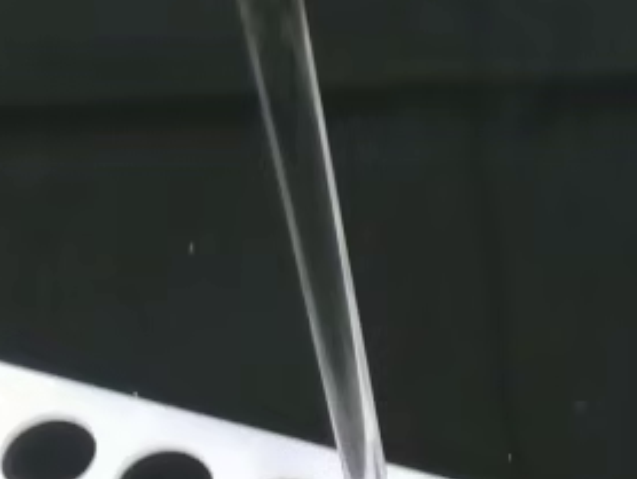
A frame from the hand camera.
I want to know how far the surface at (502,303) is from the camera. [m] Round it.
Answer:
0.45 meters.
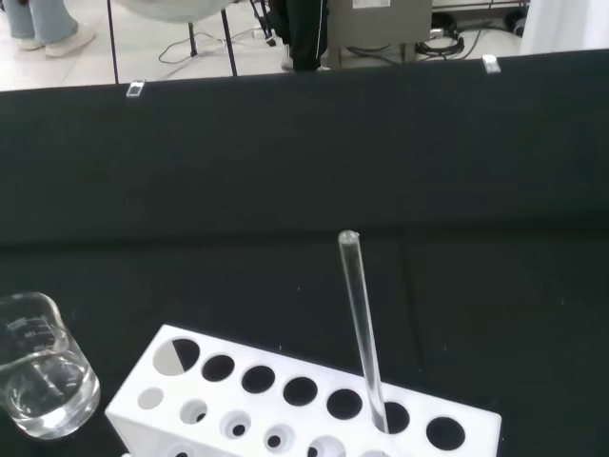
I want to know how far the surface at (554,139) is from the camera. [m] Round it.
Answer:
0.67 meters.
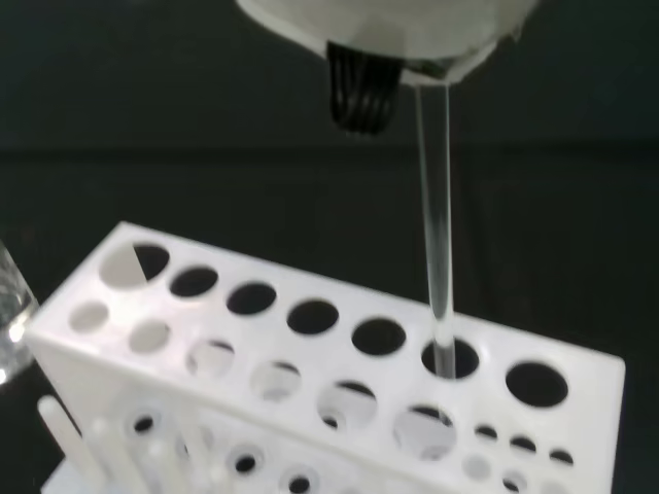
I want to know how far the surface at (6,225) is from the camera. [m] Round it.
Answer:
0.45 meters.
